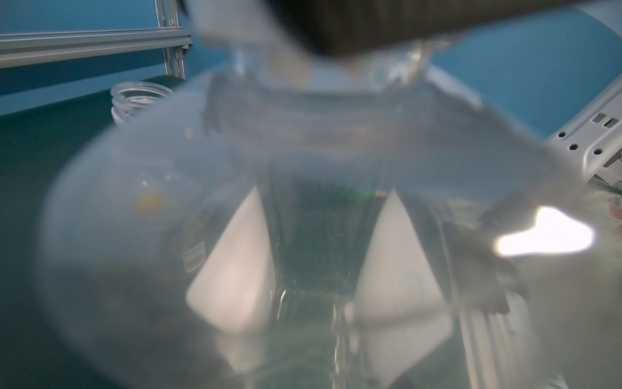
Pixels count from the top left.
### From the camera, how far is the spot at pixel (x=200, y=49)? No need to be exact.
Roughly 57 cm.

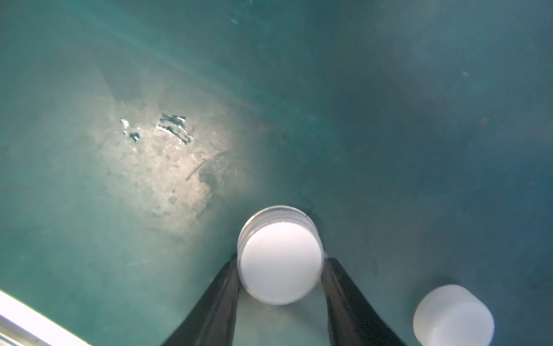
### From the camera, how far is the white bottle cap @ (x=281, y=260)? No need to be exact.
Roughly 9 cm.

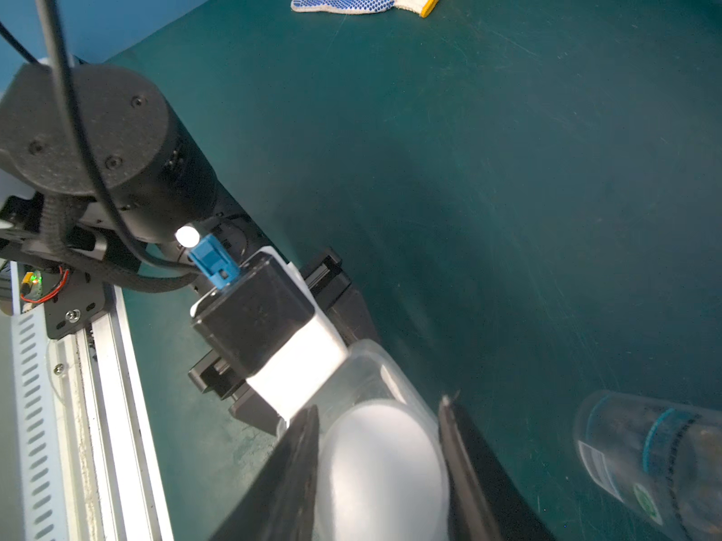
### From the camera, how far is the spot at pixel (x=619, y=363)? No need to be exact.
Roughly 25 cm.

